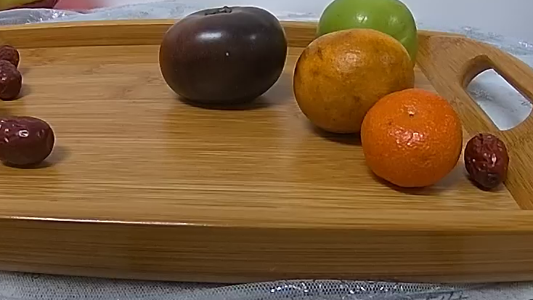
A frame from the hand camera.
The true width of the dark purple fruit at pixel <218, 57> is 6.4 centimetres.
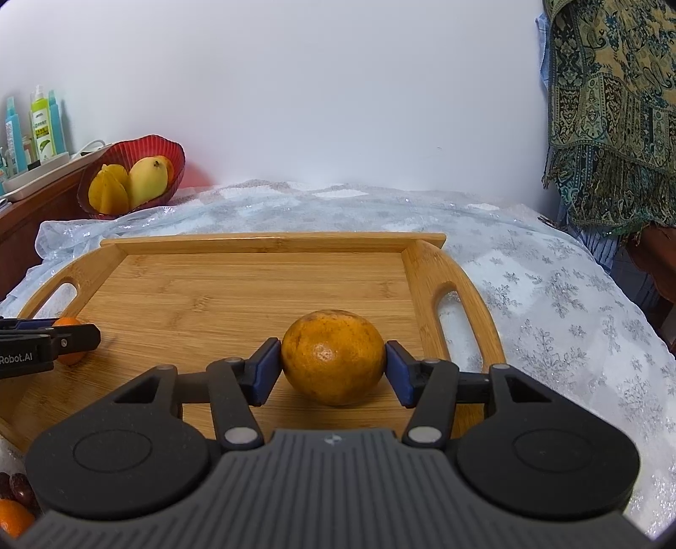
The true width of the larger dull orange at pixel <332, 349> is 4.4 centimetres.
